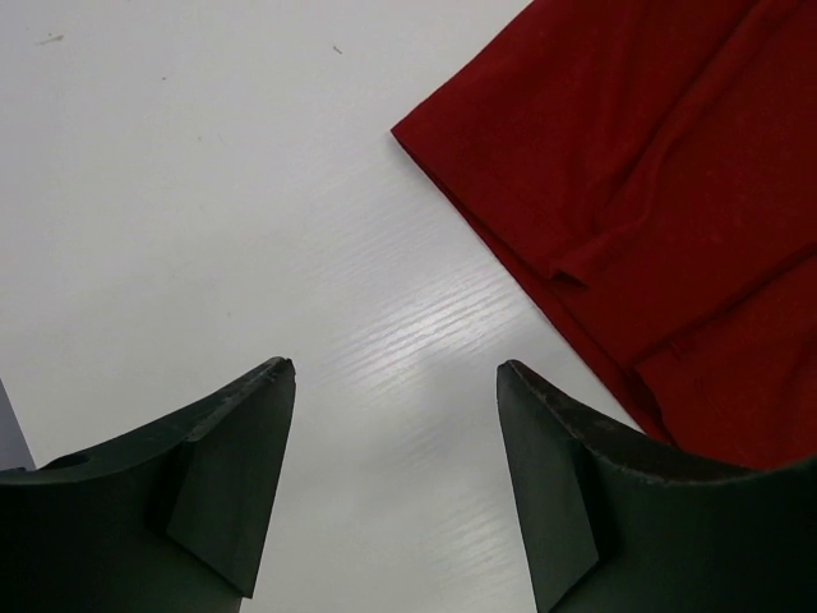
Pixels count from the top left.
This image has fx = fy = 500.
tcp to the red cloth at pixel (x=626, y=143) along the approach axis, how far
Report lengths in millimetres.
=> Around 128 millimetres
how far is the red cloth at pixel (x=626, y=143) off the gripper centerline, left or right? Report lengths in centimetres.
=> Right by 10.7 centimetres
